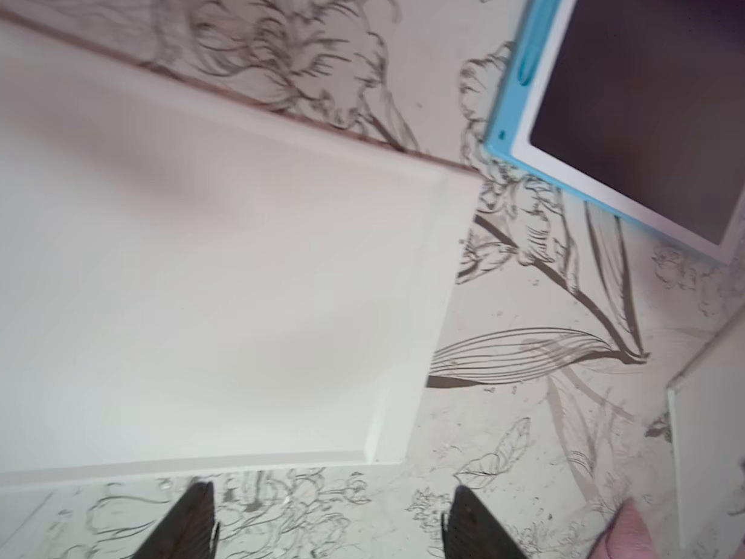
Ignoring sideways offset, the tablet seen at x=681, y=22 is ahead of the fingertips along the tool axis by 0.20 m.
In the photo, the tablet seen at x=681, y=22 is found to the right of the gripper.
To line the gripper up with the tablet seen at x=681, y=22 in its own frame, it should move 0.20 m right and 0.11 m up.
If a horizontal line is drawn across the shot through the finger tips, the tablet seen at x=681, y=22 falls above it.
